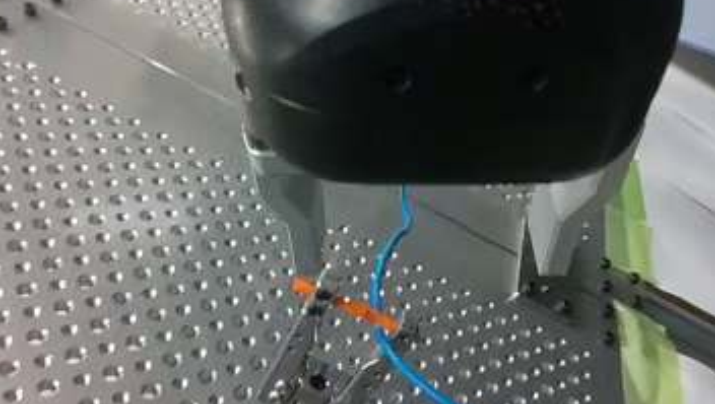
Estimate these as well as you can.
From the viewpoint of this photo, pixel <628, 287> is 52.2 centimeters away.
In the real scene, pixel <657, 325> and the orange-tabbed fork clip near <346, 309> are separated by 41.8 centimeters, point to point.
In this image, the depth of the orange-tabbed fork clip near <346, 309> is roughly 17.3 centimeters.
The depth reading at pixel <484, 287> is 45.1 centimeters.
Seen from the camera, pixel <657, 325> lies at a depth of 49.8 centimeters.
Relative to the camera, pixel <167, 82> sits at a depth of 47.7 centimeters.
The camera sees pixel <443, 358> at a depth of 38.7 centimeters.
